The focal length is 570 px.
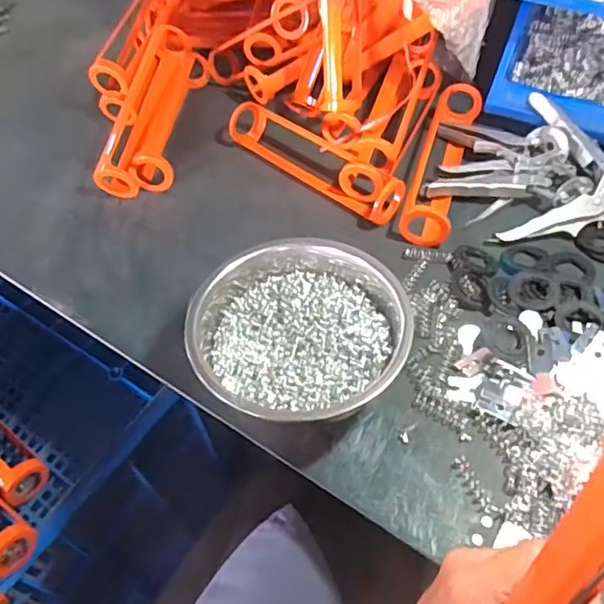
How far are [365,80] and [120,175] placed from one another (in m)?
0.377

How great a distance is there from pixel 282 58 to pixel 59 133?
1.048ft

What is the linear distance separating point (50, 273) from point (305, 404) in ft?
1.126

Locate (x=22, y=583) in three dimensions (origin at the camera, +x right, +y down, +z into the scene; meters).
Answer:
(-0.318, 0.320, 0.647)

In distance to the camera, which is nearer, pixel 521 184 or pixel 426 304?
pixel 426 304

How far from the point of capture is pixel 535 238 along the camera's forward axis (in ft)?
1.998

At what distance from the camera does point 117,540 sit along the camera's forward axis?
0.783 meters

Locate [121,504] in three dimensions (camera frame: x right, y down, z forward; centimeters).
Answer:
(-23.9, 26.8, 75.4)

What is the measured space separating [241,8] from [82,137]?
36.4 cm

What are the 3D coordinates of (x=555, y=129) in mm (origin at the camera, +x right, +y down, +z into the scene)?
(296, -201, 665)

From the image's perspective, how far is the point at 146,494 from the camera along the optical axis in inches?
31.28

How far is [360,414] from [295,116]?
453 mm

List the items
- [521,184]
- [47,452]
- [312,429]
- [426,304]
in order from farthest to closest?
[47,452] → [521,184] → [426,304] → [312,429]

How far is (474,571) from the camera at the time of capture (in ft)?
1.002

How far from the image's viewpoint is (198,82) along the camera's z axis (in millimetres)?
845

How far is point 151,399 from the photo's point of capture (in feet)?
2.374

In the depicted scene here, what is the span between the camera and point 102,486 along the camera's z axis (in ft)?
2.241

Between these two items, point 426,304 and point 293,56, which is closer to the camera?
point 426,304

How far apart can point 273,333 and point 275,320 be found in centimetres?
1.3

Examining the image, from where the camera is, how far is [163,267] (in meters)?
0.630

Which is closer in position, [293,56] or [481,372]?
[481,372]

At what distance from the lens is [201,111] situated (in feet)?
2.700

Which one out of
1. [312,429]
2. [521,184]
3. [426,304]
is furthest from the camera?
[521,184]
